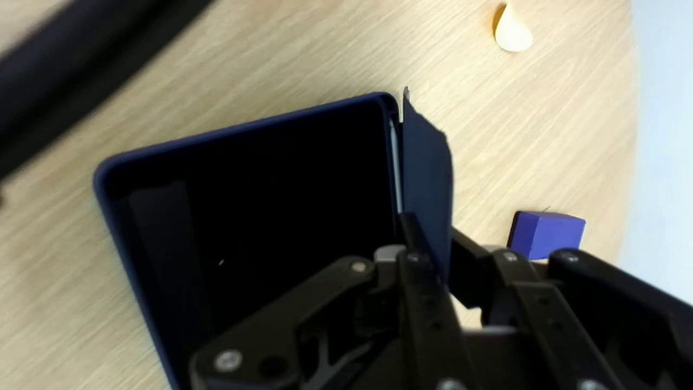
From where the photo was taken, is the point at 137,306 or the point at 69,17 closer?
the point at 69,17

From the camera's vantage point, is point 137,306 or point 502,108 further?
point 502,108

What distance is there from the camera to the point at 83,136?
0.189 metres

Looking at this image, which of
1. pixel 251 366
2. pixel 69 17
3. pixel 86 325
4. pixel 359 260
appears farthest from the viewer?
pixel 86 325

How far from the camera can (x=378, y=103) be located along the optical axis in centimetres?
27.7

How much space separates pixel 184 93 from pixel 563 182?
49.3 cm

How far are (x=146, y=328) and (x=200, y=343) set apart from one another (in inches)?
1.23

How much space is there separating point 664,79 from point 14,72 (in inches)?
30.94

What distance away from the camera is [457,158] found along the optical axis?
0.376 metres

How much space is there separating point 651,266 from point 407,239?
86.4 cm

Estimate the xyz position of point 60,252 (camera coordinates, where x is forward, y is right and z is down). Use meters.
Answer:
(0.193, -0.140, 0.027)

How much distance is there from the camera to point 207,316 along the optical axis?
23.4 cm

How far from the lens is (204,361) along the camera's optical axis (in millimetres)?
82

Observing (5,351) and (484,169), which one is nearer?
(5,351)

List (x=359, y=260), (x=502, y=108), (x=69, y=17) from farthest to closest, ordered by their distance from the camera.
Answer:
(x=502, y=108) > (x=69, y=17) > (x=359, y=260)

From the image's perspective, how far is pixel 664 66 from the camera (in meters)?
0.607

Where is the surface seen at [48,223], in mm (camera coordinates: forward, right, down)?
(187, -142, 13)

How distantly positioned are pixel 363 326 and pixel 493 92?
1.070 feet

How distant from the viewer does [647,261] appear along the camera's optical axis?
0.783 meters

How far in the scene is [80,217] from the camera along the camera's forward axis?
0.640ft

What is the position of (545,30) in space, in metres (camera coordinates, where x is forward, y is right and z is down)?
(0.416, 0.205, -0.175)

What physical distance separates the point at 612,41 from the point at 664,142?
256 millimetres

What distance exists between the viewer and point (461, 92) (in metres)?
0.356
